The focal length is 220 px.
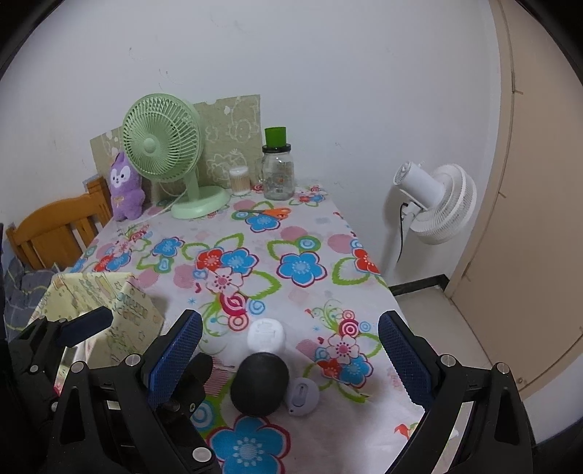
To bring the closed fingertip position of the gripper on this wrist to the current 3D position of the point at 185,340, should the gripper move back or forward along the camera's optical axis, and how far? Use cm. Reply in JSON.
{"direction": "back", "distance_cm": 4.1}

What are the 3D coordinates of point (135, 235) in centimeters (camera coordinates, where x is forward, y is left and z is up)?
(47.6, 39.3, 3.6)

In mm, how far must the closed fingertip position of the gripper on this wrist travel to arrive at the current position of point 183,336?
64

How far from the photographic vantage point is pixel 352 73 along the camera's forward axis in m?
0.495

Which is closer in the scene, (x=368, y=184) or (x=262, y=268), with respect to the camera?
(x=262, y=268)

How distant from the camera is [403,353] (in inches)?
3.13

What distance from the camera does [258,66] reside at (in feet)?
1.521

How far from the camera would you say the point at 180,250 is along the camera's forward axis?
0.418 m

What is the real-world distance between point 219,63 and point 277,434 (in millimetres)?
772

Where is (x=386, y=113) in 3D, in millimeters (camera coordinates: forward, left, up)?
(581, -316, 443)

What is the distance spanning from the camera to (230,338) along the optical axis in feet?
0.875

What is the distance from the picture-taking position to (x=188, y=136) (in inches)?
15.02

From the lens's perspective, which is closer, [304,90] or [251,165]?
[304,90]

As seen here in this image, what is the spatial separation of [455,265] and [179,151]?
1435mm

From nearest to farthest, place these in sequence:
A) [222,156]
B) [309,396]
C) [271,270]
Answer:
[309,396] → [271,270] → [222,156]

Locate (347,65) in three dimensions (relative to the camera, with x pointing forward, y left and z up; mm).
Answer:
(478, -170, 543)

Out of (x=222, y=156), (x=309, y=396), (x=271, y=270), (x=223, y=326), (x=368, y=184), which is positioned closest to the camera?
(x=309, y=396)

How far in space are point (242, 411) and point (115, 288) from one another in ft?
0.735

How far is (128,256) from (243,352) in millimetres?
360

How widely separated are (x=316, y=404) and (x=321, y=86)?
2.358 ft

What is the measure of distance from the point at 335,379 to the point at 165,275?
32.6cm

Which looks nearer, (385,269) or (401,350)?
(401,350)

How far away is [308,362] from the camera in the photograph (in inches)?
9.34

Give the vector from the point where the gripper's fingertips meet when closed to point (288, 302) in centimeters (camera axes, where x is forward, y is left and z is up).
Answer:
(18.2, 0.2, -3.8)

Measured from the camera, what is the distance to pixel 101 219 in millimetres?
591

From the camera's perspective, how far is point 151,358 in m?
0.068

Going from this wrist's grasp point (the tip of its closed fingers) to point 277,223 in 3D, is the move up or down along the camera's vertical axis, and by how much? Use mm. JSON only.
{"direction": "up", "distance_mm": 93}
